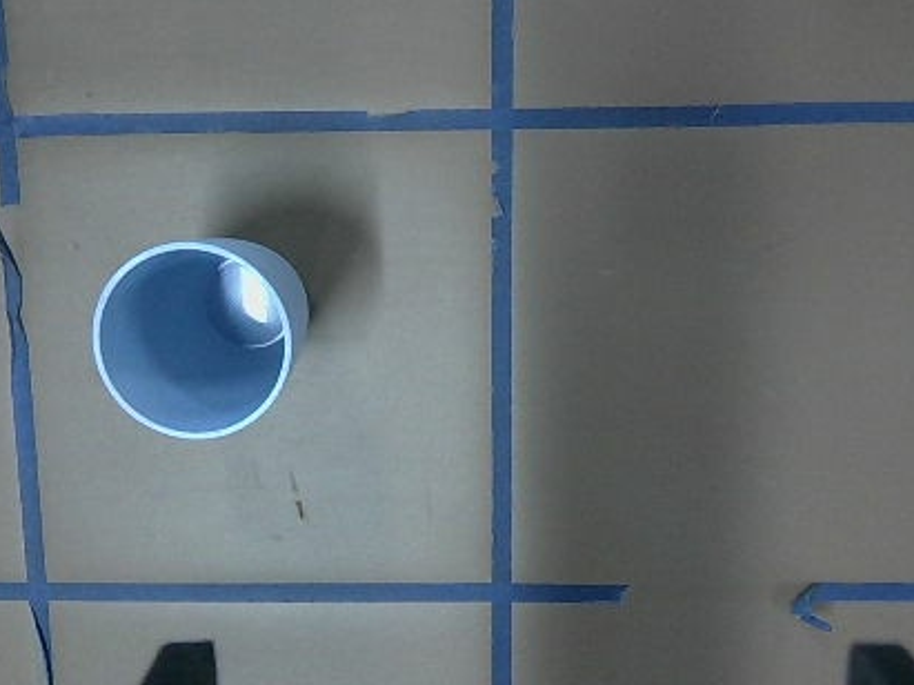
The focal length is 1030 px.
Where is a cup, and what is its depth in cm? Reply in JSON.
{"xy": [199, 321], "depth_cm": 49.7}
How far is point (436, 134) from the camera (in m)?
0.49
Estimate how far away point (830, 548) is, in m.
0.51
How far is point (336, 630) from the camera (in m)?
0.53
